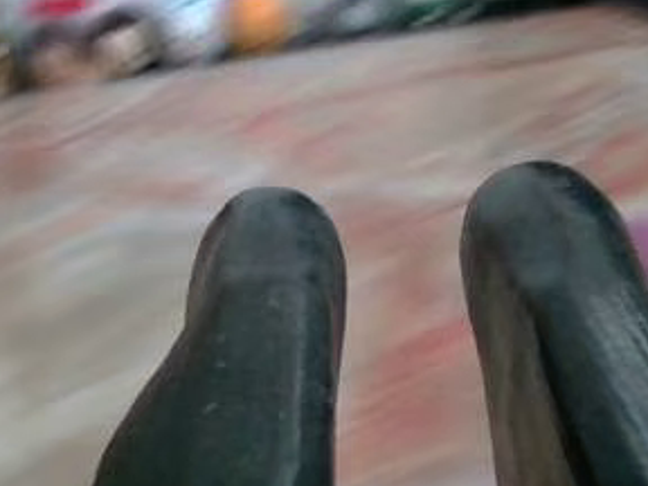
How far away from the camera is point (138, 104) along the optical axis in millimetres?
780

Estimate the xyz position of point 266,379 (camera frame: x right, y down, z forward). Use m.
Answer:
(-0.004, 0.010, 0.068)

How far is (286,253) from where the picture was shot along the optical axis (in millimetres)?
88

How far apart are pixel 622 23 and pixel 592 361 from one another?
83.1 cm

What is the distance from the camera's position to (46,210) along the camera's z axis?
0.554 meters

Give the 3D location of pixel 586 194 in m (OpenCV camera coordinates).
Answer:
(0.028, -0.005, 0.095)

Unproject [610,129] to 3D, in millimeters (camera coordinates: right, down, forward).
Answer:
(179, -71, 561)

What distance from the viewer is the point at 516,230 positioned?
0.091 m

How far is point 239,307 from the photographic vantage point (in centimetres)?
7.8

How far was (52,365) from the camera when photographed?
0.395 m

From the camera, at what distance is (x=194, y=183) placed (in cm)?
56.3

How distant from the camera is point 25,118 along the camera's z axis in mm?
774

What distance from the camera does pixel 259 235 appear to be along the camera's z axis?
93mm
